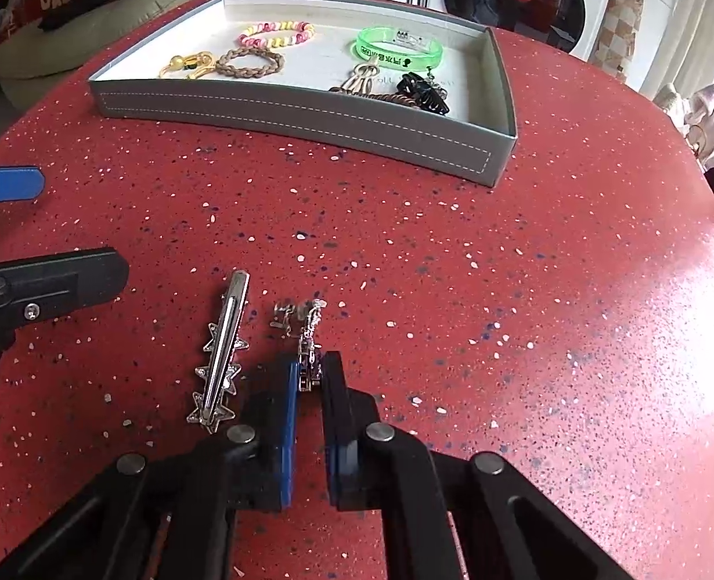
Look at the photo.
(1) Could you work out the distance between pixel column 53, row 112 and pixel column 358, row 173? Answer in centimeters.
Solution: about 31.1 centimeters
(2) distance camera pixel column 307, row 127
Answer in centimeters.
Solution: about 18.6 centimeters
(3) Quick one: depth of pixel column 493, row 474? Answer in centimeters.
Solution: about 6.7 centimeters
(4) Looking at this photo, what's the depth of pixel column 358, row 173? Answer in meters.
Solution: about 0.185 meters
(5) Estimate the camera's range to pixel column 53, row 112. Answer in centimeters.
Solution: about 21.8 centimeters
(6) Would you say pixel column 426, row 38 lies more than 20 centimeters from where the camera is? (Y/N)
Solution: Y
